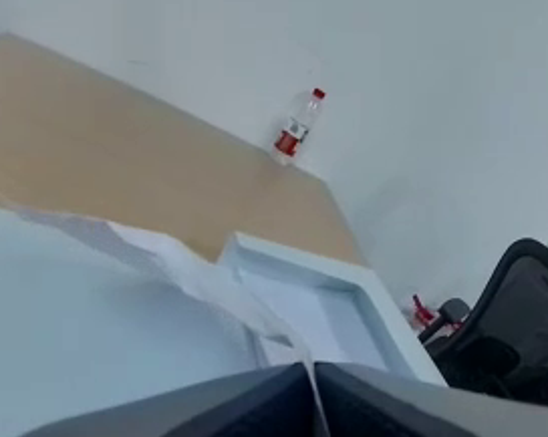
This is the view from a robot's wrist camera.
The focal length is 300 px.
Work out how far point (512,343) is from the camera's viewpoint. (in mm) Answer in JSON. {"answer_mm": 621}
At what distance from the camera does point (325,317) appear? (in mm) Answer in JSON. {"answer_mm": 369}
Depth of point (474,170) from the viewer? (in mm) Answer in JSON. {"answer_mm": 980}
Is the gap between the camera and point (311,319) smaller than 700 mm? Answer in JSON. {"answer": true}
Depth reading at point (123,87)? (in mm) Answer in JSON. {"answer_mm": 703}
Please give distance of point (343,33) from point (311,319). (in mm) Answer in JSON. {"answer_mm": 720}
